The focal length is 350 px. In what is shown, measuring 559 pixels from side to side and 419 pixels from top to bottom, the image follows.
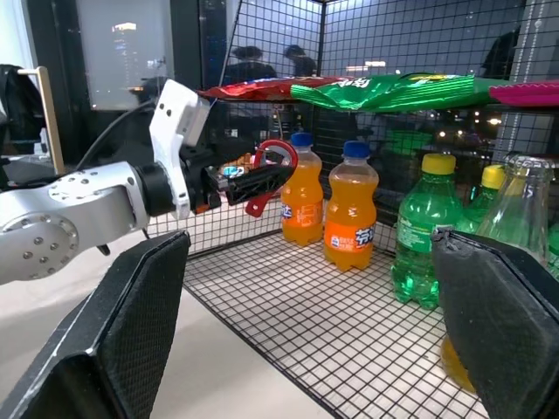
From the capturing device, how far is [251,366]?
28.5 centimetres

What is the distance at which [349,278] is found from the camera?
41.7 cm

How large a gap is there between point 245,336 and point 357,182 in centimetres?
20.6

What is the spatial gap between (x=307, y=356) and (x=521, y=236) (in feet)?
0.619

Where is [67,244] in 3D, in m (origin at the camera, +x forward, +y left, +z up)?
(0.240, 0.146, -0.025)

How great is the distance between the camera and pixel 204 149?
11.41 inches

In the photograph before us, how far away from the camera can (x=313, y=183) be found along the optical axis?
48.0 cm

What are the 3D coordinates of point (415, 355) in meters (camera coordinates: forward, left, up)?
(0.296, -0.120, -0.127)

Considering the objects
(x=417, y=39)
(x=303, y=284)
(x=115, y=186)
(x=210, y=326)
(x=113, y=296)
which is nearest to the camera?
(x=113, y=296)

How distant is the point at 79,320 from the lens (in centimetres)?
6.2

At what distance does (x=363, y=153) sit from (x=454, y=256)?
1.046ft

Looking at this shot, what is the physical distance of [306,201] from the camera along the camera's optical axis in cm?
47.8

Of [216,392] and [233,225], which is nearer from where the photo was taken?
[216,392]

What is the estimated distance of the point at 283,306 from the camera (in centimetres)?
36.1

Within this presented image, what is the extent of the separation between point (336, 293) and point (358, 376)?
120 mm

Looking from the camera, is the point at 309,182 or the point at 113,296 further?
the point at 309,182

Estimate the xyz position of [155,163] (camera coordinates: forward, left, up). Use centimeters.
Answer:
(28.5, 9.9, 3.7)

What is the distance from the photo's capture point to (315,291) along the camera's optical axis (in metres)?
0.390

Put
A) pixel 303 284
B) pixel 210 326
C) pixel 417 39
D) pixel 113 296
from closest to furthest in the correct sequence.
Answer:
pixel 113 296 → pixel 210 326 → pixel 303 284 → pixel 417 39

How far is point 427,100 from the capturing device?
0.695ft

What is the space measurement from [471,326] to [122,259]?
8.1 centimetres

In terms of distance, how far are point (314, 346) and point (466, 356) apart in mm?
242

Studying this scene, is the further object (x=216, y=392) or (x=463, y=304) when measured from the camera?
(x=216, y=392)
